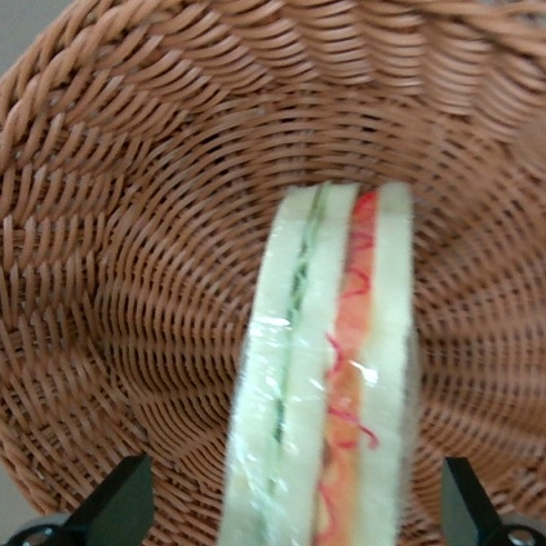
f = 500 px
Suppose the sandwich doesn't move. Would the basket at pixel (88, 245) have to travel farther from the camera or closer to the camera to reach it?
closer
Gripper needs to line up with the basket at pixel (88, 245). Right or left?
left
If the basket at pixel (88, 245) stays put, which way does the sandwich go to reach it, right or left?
left
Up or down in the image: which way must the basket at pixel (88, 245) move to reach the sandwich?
down
